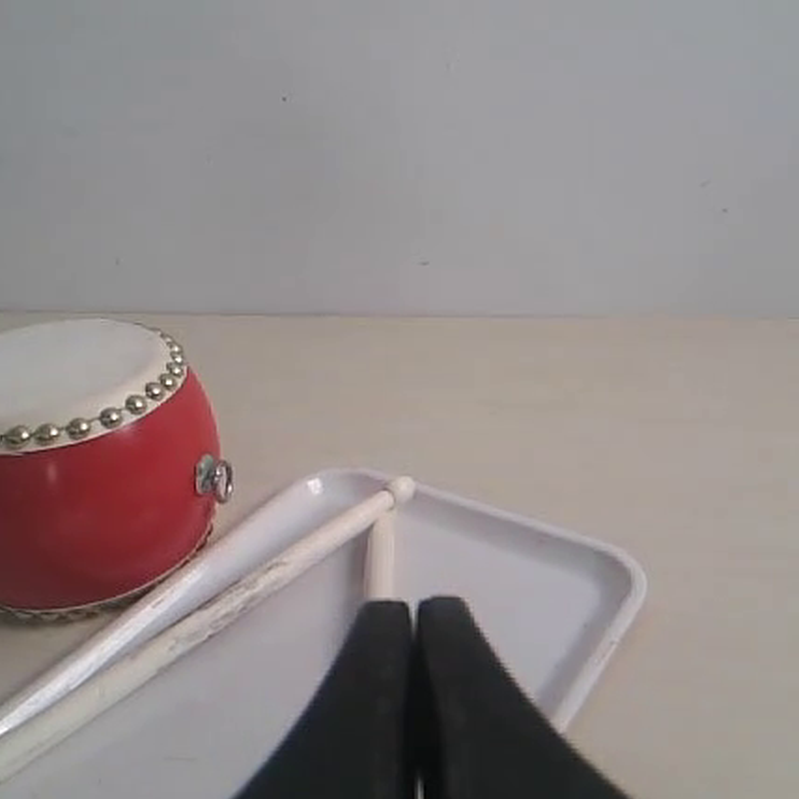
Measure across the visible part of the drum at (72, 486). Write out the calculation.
Physical size ≈ 13.8 cm
Edge pixels: (20, 328), (111, 603)
Apparent size = sqrt((111 - 20)^2 + (603 - 328)^2) = 290 px
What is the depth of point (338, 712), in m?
0.088
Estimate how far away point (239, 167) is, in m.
0.642
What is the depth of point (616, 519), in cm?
46.5
